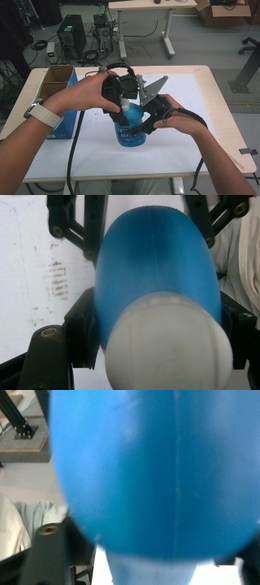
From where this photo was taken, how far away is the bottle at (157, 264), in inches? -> About 2.6 inches.
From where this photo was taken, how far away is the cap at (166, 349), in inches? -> About 2.0 inches.
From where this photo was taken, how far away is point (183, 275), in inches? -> About 2.5 inches.
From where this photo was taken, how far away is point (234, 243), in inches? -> About 16.7 inches.
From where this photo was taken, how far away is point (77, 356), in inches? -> About 3.0 inches.
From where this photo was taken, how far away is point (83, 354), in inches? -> About 3.0 inches.
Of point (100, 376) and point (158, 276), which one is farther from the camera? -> Point (100, 376).
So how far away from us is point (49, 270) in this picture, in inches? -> I'd say 13.1 inches.
